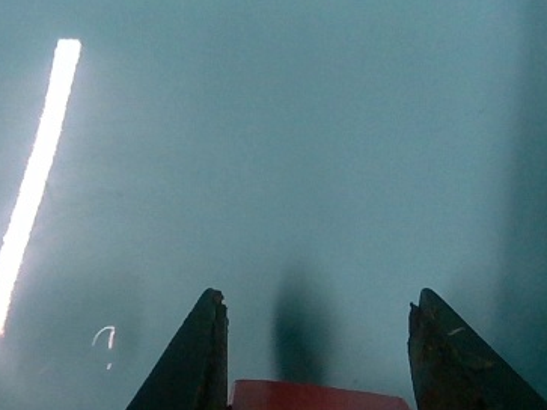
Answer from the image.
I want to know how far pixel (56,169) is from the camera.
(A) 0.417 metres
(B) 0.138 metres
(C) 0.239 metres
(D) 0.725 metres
(B) 0.138 metres
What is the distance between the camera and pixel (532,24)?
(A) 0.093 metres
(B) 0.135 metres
(B) 0.135 metres
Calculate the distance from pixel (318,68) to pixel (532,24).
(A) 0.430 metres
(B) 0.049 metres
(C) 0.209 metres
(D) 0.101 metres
(B) 0.049 metres
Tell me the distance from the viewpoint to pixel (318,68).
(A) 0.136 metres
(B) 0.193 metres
(A) 0.136 metres
